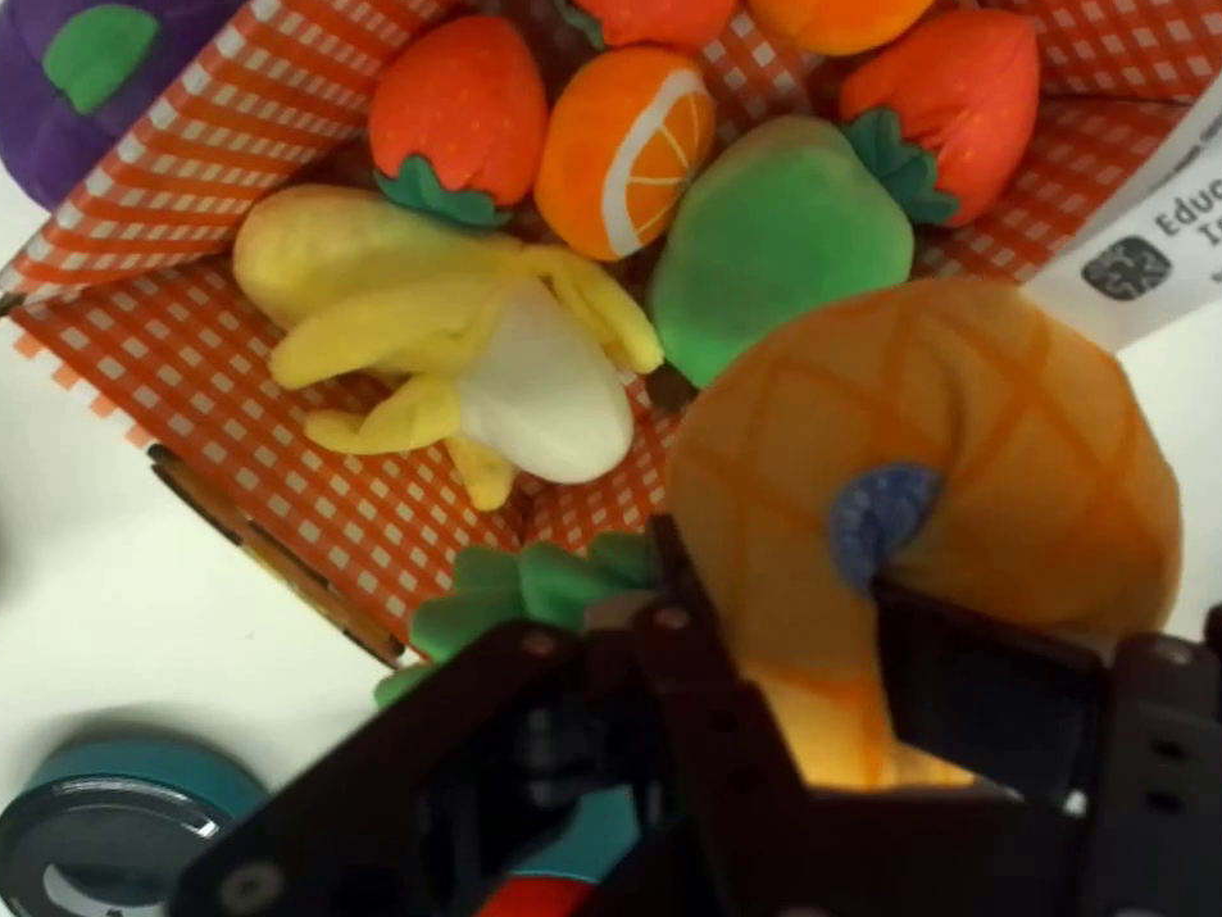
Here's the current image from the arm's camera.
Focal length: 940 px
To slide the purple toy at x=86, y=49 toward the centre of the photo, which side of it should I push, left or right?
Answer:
left
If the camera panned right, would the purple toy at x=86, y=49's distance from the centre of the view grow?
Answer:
yes
